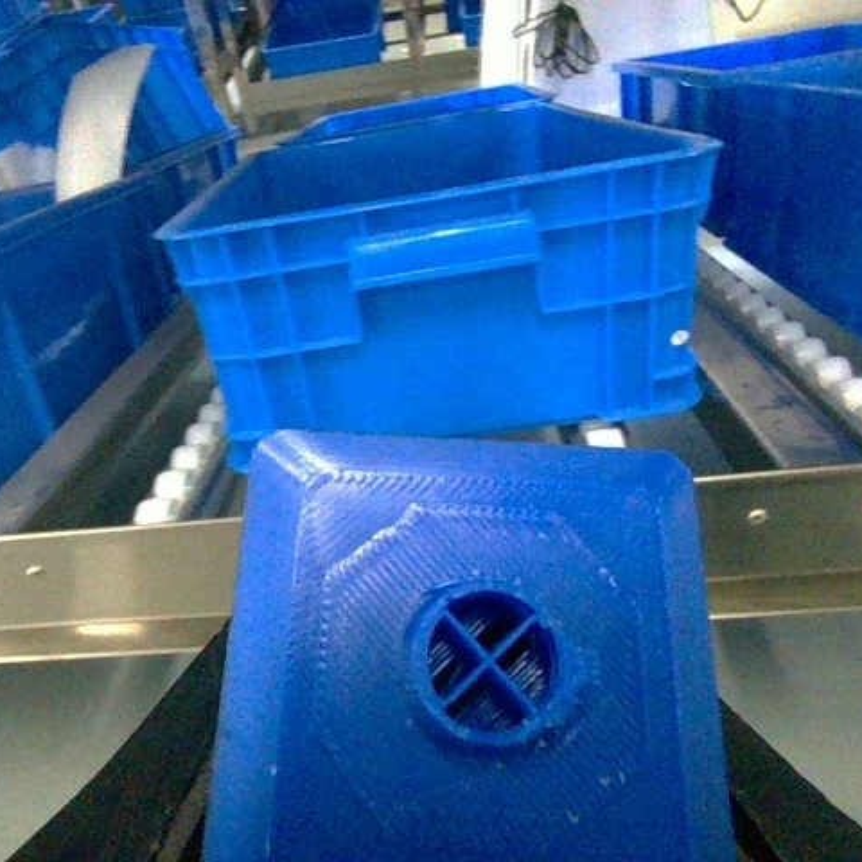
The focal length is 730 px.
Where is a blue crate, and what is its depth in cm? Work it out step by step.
Pixel: (381, 288)
Endpoints: (197, 310), (694, 245)
Apparent size = sqrt((694 - 197)**2 + (310 - 245)**2) = 501 px
True size ~ 28.5 cm
Depth = focal length * true size / apparent size = 730 * 28.5 / 501 = 41.5 cm
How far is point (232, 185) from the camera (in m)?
0.595
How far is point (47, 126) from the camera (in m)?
0.832
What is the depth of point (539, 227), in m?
0.391
